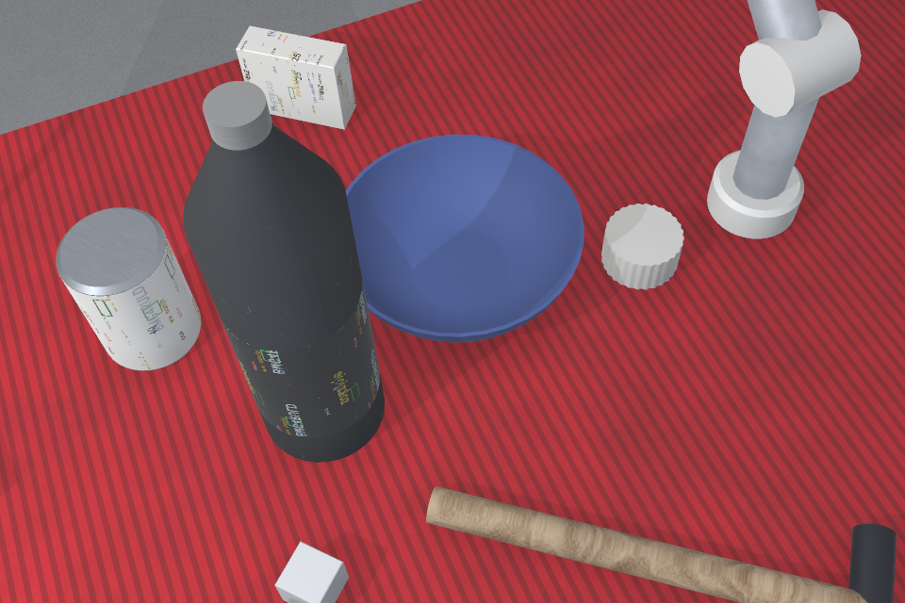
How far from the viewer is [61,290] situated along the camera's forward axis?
80.6 cm

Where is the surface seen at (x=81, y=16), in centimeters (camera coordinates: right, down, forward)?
(-81.1, -62.3, 223.5)

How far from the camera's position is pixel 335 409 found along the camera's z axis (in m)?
0.660

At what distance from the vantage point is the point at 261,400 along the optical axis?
663 millimetres

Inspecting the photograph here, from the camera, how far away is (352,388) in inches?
25.75

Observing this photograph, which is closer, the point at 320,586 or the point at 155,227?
the point at 320,586

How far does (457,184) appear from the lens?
824 millimetres

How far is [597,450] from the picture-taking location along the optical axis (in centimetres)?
71.7

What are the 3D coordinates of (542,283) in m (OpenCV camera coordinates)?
(0.068, -0.014, 0.773)

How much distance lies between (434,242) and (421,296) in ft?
0.170

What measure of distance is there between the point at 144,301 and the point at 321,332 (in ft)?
0.571

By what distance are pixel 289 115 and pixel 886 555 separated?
1.913 ft

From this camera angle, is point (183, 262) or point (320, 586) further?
point (183, 262)

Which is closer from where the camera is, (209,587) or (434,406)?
(209,587)

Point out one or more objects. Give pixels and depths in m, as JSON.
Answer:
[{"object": "box", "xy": [299, 75], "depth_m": 0.848}, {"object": "cap", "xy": [642, 246], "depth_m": 0.772}]

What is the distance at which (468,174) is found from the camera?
0.821m

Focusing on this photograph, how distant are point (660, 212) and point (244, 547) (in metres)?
0.394

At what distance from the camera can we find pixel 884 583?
634 millimetres
